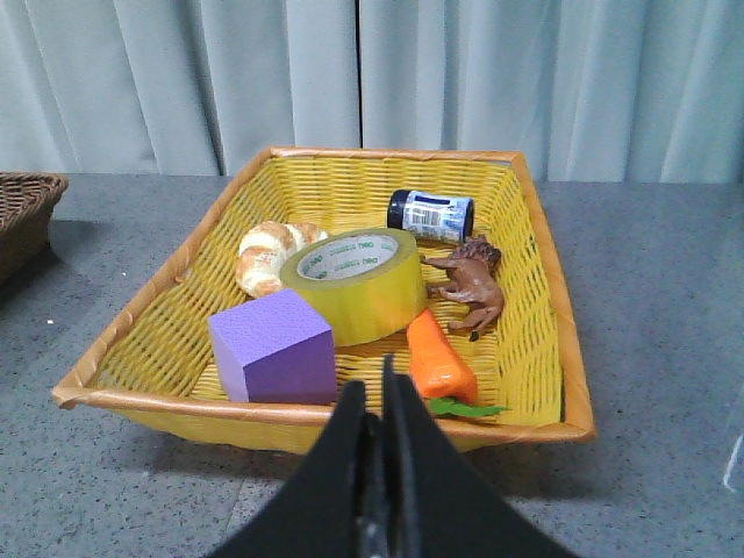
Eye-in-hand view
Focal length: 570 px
Measured sideways from the fingers, the position of the brown toy animal is 7.9 cm to the right.
Horizontally, the yellow basket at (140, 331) is offset from the gripper to the left.
To reach the purple block, the hand has to go left.
I need to move sideways to line up with the croissant, and the move is 8.9 cm to the left.
Horizontally, the small dark jar is offset from the gripper to the right.
Right now, the carrot is 24.6 cm from the gripper tips.
Distance from the claw tips to the tape is estimated at 28.3 cm.
In the gripper's forward direction, the gap from the tips to the purple block measures 20.3 cm.
